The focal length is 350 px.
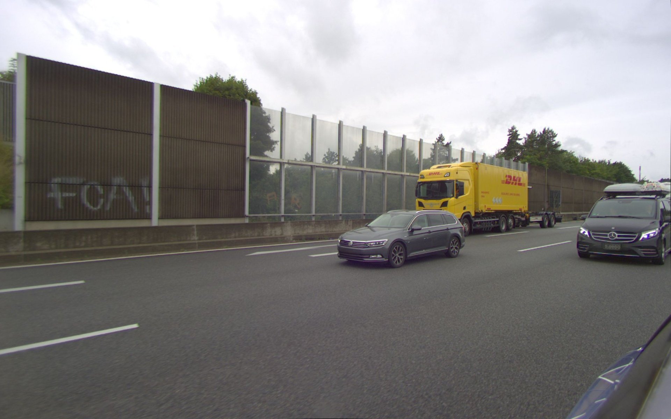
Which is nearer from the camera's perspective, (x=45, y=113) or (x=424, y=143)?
(x=45, y=113)

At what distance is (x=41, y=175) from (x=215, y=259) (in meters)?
6.78

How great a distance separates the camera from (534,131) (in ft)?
247

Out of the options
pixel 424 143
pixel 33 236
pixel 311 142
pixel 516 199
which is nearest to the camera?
pixel 33 236

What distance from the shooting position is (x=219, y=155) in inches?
609

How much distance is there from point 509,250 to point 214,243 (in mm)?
10864

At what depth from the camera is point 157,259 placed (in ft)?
34.6

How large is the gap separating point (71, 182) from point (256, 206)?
707 inches

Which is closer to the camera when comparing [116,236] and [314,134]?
[116,236]

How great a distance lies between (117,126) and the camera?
12.9 m

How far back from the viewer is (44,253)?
10.4 metres

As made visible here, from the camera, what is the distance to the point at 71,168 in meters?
12.1

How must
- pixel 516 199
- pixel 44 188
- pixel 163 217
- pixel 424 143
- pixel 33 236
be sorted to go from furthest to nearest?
pixel 424 143
pixel 516 199
pixel 163 217
pixel 44 188
pixel 33 236

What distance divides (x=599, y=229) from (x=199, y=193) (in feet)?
46.8

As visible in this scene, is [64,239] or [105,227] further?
[105,227]

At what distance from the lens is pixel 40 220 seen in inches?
457

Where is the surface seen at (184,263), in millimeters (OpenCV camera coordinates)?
(-4030, 1538, 9560)

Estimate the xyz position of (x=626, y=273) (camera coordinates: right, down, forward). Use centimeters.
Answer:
(660, 146, 774)

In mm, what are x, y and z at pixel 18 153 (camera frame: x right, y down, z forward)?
(-10031, -1625, 11146)

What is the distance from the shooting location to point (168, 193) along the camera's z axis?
14148 mm

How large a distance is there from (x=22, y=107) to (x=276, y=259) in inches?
378

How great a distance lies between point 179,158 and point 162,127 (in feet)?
4.22

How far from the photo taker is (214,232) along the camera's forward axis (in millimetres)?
13789
